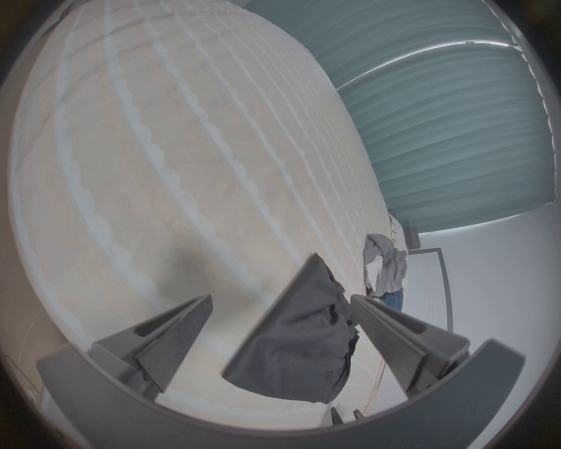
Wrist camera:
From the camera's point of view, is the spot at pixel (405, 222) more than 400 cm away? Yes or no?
No.

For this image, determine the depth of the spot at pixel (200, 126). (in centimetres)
Roughly 14.8 cm from the viewpoint.

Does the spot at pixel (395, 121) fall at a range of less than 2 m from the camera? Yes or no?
Yes.

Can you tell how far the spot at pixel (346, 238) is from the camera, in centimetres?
About 37.5 cm.

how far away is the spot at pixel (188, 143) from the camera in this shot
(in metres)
0.137 m, roughly.

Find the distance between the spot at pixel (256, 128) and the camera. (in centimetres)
I'd say 21.2 cm.

